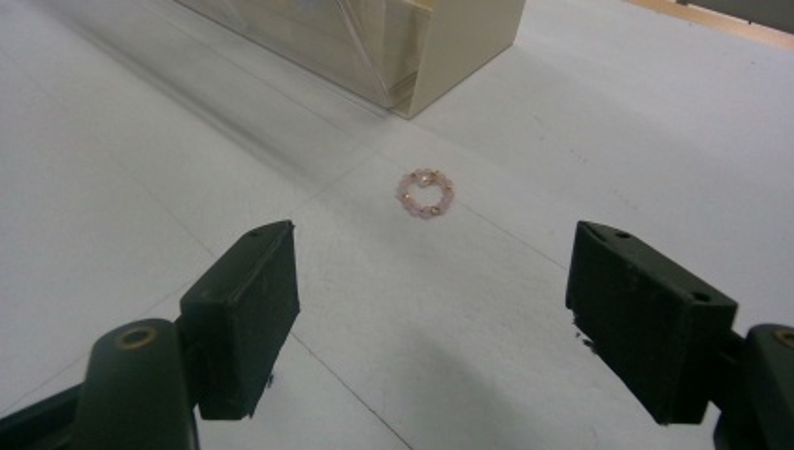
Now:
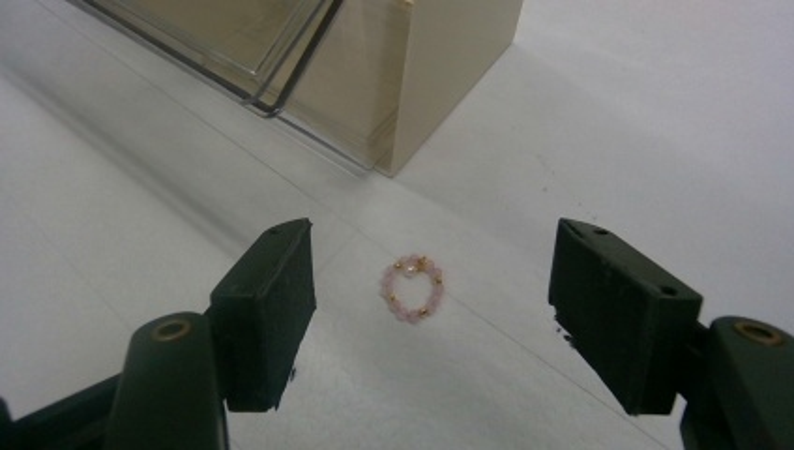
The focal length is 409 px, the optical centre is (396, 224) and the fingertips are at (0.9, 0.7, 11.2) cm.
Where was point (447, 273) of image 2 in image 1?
[456, 185]
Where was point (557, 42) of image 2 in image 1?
[550, 47]
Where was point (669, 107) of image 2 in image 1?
[646, 97]
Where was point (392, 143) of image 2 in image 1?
[410, 95]
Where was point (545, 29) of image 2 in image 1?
[540, 38]
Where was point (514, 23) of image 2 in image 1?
[514, 30]
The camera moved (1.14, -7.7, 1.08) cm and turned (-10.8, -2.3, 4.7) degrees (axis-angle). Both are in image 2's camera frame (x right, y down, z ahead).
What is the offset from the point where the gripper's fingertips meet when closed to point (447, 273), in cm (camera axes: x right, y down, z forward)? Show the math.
In image 1: (456, 185)
Lens distortion: small
Without the rotation = (456, 185) rotated by (10.8, 2.3, -4.7) degrees = (469, 99)
Parallax in y = 99 − 273 = -174 px
Pixels from centre = 99 − 224 = -125 px
Depth = (focal length × move down − pixels from centre × move ahead) / parallax = (409 × (-7.7) − (-125) × 1.08) / (-174) = (-3149.3 − (-135)) / (-174) = -3014.3 / (-174) = 17.3 cm
Right of the camera = (x − centre x) × depth / focal length = (447 − 396) × 17.3 / 409 = 2.2 cm
Down from the camera = (y − centre y) × depth / focal length = (273 − 224) × 17.3 / 409 = 2.1 cm
Offset = (right, down, depth) − fingertips = (2.2, 2.1, 17.3) − (0.9, 0.7, 11.2) = (1.3, 1.4, 6.1) cm
Between the fingers? no
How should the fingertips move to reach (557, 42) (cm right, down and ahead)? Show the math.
In image 1: (550, 47)
Lens distortion: small
Without the rotation = (550, 47) rotated by (10.8, 2.3, -4.7) degrees = (567, -73)
Parallax in y = -73 − 42 = -115 px
Pixels from centre = -73 − 224 = -297 px
Depth = (focal length × move down − pixels from centre × move ahead) / parallax = (409 × (-7.7) − (-297) × 1.08) / (-115) = (-3149.3 − (-320.76)) / (-115) = -2828.54 / (-115) = 24.6 cm
Right of the camera ≈ 9.8 cm
Down from the camera ≈ -11.1 cm
Offset = (right, down, depth) − fingertips = (9.8, -11.1, 24.6) − (0.9, 0.7, 11.2) = (8.9, -11.8, 13.4) cm
Between the fingers? no
